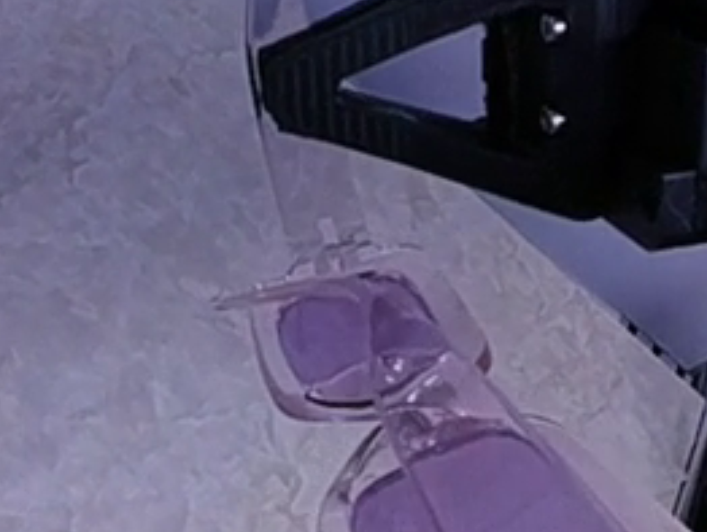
How far back from point <686, 87> is point <549, 330> along the optical axis, in centimeters?
=> 52.8
Can you tell if point <60, 311> is more than 29 cm away from the camera? Return a boolean.
=> true
What depth does the camera see point <697, 487> at, in centimeters?
=> 67.7
Would you say point <694, 163> is behind point <209, 25>, depth-wise, from the camera's view? Return a boolean.
=> false
